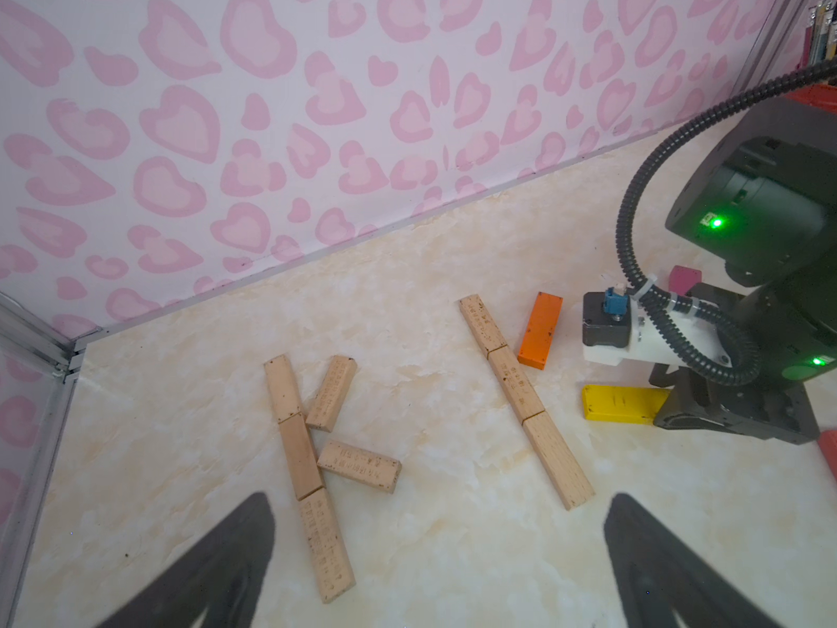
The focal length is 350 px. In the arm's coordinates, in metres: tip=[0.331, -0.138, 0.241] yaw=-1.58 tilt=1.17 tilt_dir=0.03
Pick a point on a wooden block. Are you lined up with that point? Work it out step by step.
Wooden block: pixel (363, 466)
Where the gripper would land if lowered vertically: (466, 586)
Gap right in the image ≈ -0.090 m
Gap up in the image ≈ 0.083 m
Image right, in the arm's axes = (cos(yaw), sin(yaw)) = (cos(-1.58), sin(-1.58)) = (-0.009, -1.000)
Image up, in the arm's axes = (-sin(yaw), cos(yaw)) = (1.000, -0.009)
Move = gap right × image right + gap up × image up = -0.090 × (-0.009, -1.000) + 0.083 × (1.000, -0.009) = (0.084, 0.089) m
Target = tip + move = (0.331, -0.138) + (0.084, 0.089) = (0.415, -0.049) m
Length of the move = √(0.084² + 0.089²) = 0.122 m
Lined up (within 0.02 m)? 0.122 ≥ 0.02, so no
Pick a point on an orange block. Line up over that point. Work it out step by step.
Orange block: pixel (535, 348)
Where the gripper would land if lowered vertically: (466, 586)
Gap right in the image ≈ 0.084 m
Gap up in the image ≈ 0.191 m
Image right, in the arm's axes = (cos(yaw), sin(yaw)) = (cos(-1.58), sin(-1.58)) = (-0.009, -1.000)
Image up, in the arm's axes = (-sin(yaw), cos(yaw)) = (1.000, -0.009)
Move = gap right × image right + gap up × image up = 0.084 × (-0.009, -1.000) + 0.191 × (1.000, -0.009) = (0.190, -0.086) m
Target = tip + move = (0.331, -0.138) + (0.190, -0.086) = (0.521, -0.224) m
Length of the move = √(0.190² + (-0.086)²) = 0.209 m
Lined up before the move (within 0.02 m)? 0.209 ≥ 0.02, so no
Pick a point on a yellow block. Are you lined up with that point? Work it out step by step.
Yellow block: pixel (629, 405)
Where the gripper would land if lowered vertically: (466, 586)
Gap right in the image ≈ 0.159 m
Gap up in the image ≈ 0.124 m
Image right, in the arm's axes = (cos(yaw), sin(yaw)) = (cos(-1.58), sin(-1.58)) = (-0.009, -1.000)
Image up, in the arm's axes = (-sin(yaw), cos(yaw)) = (1.000, -0.009)
Move = gap right × image right + gap up × image up = 0.159 × (-0.009, -1.000) + 0.124 × (1.000, -0.009) = (0.123, -0.160) m
Target = tip + move = (0.331, -0.138) + (0.123, -0.160) = (0.454, -0.298) m
Length of the move = √(0.123² + (-0.160)²) = 0.202 m
Lined up (within 0.02 m)? 0.202 ≥ 0.02, so no
